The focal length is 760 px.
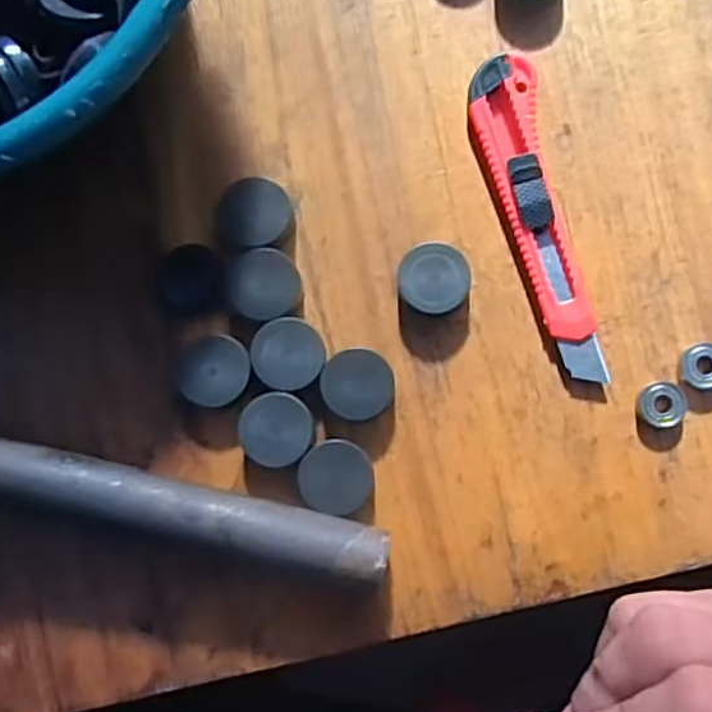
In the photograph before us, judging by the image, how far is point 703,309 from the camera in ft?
1.130

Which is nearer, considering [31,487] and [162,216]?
[31,487]

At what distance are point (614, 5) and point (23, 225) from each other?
0.301 metres

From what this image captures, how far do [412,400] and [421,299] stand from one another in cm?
4.7

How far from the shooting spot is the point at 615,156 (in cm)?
35.9

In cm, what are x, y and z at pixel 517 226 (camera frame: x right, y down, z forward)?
(7.5, -6.0, 34.9)

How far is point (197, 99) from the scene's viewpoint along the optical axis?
0.377 m

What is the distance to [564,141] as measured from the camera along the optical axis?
0.361 meters

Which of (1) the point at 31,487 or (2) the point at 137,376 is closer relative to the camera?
(1) the point at 31,487

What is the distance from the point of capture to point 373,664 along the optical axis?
58.2 cm

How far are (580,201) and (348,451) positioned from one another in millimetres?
161

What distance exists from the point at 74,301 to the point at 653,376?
0.890 ft

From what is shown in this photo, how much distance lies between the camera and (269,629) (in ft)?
1.113

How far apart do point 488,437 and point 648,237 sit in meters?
0.122

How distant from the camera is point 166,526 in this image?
0.317 metres

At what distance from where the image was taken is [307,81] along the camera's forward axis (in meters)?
0.375

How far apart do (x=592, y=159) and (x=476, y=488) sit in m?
0.167

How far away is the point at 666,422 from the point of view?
0.328 m

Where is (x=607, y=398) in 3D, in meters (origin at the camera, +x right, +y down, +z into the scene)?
(0.117, 0.020, 0.342)

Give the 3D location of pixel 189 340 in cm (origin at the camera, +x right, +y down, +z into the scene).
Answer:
(-7.7, -0.7, 36.0)

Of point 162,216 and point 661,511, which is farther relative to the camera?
point 162,216
